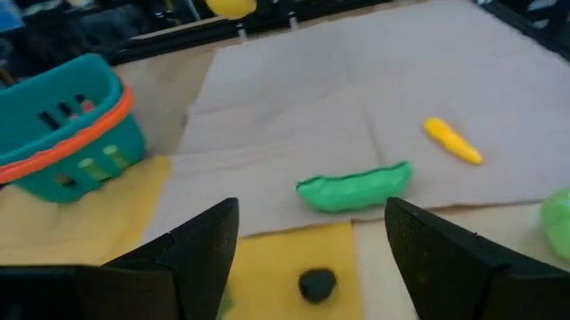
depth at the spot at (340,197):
22.8 centimeters
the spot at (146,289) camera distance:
5.1 centimeters
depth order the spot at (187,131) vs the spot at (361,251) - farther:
the spot at (187,131)
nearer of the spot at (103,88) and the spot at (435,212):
the spot at (435,212)
